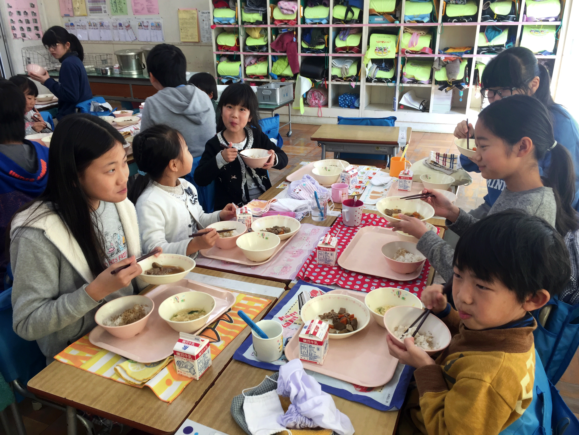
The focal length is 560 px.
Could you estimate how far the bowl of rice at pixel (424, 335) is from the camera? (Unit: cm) About 108.8 cm from the camera.
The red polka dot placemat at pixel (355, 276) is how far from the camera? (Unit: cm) Estimated at 132.4 cm.
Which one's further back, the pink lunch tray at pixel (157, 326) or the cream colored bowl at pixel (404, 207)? Looks like the cream colored bowl.
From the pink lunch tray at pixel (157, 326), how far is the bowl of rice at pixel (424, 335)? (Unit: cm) That's roughly 53.6 cm.
